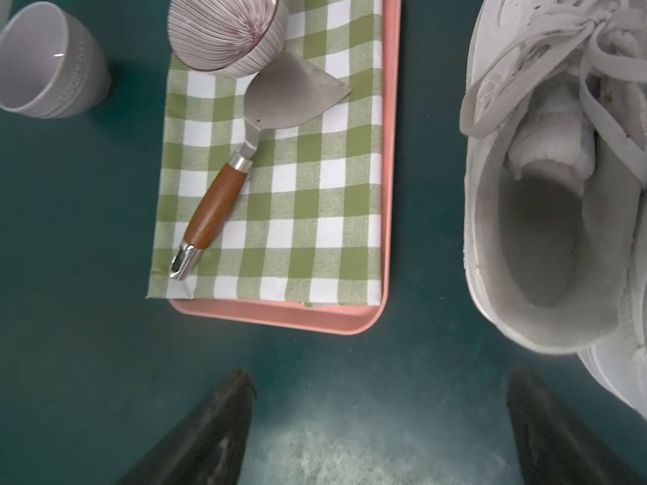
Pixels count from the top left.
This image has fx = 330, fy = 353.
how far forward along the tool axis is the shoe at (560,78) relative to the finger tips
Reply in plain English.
11.3 cm ahead.
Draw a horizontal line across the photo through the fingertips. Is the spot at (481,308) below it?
No.
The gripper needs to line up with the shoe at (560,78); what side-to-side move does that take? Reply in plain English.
9.5 cm to the right, approximately.
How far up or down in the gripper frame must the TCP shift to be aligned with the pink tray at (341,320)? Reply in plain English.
Shift 10.8 cm down.
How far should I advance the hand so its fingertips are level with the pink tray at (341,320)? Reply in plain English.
13.6 cm ahead.
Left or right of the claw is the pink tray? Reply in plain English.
That's left.
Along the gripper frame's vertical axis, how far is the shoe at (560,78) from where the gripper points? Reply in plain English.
Should be 6.8 cm up.
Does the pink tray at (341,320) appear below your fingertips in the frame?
No.
